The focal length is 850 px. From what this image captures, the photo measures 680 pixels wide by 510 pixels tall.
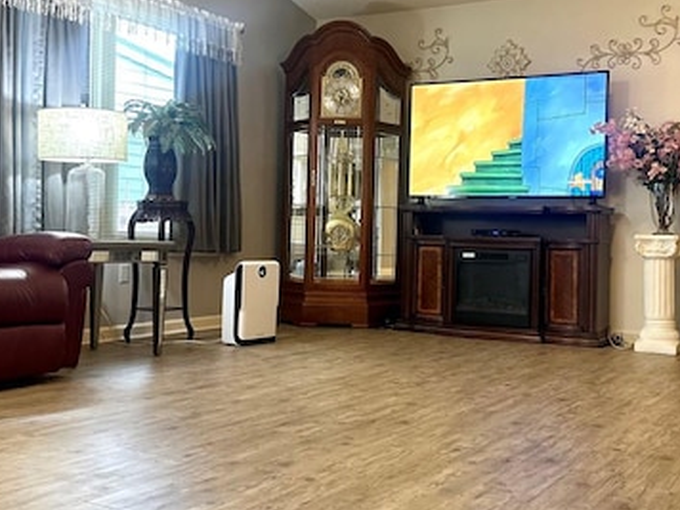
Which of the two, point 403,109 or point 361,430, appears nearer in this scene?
point 361,430

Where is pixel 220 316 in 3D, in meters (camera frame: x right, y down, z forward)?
(-0.81, 0.42, 5.97)

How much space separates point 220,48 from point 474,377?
3007 mm

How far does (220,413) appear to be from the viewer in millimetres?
3160

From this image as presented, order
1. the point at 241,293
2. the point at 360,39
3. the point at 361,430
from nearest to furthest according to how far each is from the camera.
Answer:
the point at 361,430
the point at 241,293
the point at 360,39

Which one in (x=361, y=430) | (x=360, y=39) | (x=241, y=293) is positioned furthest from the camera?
(x=360, y=39)

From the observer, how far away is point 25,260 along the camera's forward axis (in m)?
3.80

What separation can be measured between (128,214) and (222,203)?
676 millimetres

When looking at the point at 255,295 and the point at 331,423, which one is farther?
the point at 255,295

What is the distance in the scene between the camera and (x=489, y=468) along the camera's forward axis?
7.92ft

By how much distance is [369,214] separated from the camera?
6060mm

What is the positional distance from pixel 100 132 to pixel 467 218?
2.76 meters

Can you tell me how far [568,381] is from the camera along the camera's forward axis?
3.94 metres

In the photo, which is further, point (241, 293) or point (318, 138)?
point (318, 138)

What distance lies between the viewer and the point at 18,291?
11.7 feet

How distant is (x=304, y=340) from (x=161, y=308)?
103 cm

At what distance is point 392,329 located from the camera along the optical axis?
5.95 meters

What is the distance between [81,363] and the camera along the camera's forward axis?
431cm

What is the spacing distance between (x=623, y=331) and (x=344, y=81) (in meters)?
2.61

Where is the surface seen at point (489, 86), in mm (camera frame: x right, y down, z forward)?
(1026, -1152, 5699)

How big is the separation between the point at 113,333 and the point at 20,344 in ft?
5.42

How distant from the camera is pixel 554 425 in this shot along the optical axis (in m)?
2.99

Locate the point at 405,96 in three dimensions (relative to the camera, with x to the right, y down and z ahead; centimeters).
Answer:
(50, -119, 629)
